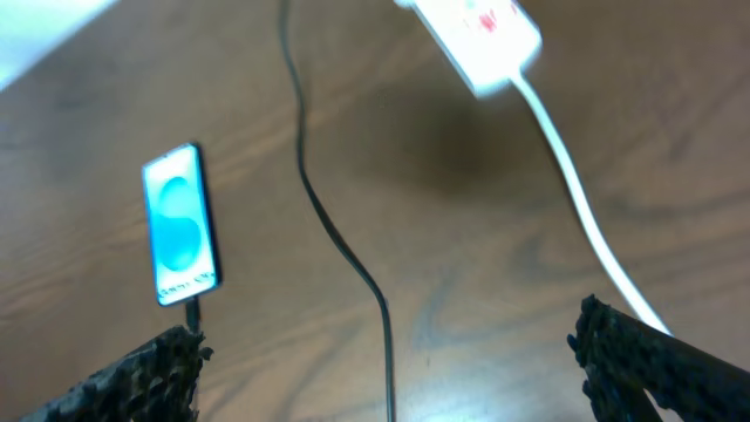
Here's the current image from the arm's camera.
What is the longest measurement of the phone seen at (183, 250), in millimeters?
157 millimeters

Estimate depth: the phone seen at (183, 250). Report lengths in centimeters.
37.3 centimeters

